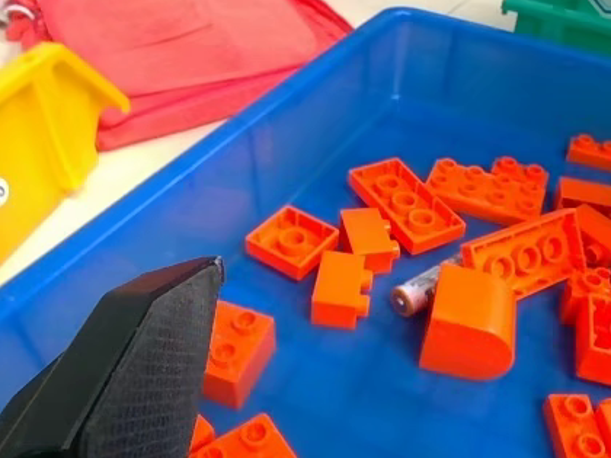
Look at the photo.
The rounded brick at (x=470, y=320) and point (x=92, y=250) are 12.9 centimeters apart.
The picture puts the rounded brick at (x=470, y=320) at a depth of 20.1 centimeters.
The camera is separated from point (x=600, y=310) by 22.0 centimeters.
